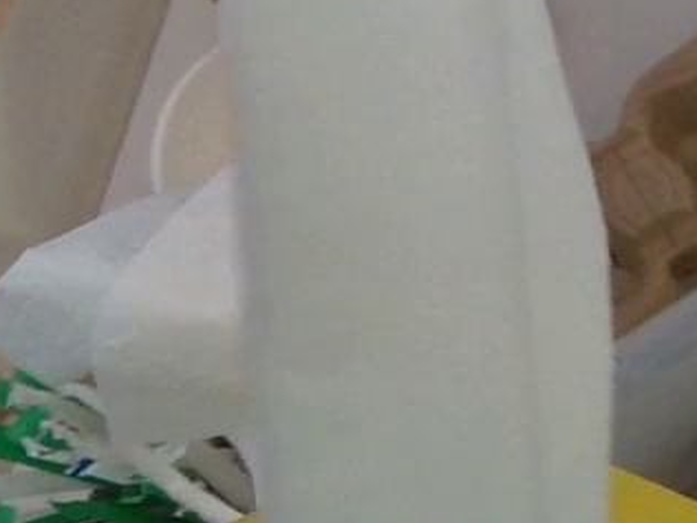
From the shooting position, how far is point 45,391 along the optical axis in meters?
0.352

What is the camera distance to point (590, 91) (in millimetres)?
495

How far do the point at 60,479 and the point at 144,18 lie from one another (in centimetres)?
48.4

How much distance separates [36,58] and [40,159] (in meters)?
0.076

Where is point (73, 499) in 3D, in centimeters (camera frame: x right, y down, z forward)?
(-9.9, 8.6, 34.7)

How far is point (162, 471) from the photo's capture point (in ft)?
1.067

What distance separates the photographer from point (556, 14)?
51.9cm

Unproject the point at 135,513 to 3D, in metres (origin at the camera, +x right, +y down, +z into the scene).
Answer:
(-0.077, 0.091, 0.346)

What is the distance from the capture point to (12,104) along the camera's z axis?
0.656m

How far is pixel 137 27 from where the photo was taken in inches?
28.76

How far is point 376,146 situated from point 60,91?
2.242 ft

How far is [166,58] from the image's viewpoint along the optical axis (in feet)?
2.328

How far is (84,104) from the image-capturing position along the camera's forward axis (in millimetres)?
703

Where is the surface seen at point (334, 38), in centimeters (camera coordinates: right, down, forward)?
(-0.1, -1.3, 5.1)

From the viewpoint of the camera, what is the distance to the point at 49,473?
345 millimetres
